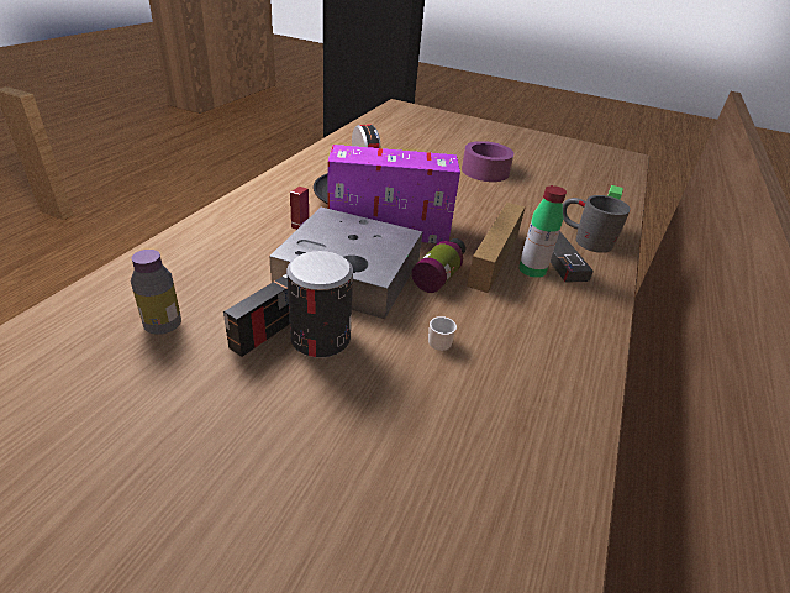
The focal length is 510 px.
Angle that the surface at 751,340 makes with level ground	90°
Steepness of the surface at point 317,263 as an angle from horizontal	0°
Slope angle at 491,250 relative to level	1°
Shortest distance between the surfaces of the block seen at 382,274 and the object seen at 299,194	34 mm
